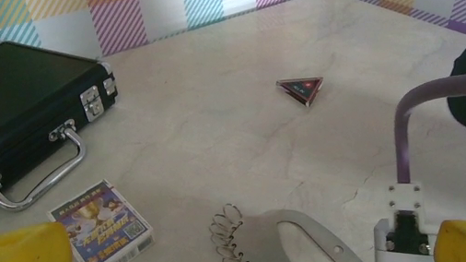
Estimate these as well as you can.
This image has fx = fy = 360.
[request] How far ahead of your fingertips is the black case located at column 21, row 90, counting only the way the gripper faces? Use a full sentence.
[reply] For the fingertips to be even with the black case located at column 21, row 90, the arm must advance 315 millimetres.
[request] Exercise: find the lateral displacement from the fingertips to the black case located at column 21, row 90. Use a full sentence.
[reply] The horizontal offset in the image from the tool tip to the black case located at column 21, row 90 is 264 millimetres to the left.
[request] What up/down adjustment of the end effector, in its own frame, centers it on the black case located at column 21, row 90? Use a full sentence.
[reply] The gripper's vertical error to the black case located at column 21, row 90, expressed in its own frame, is 95 millimetres down.
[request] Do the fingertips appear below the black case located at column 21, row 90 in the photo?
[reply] Yes.
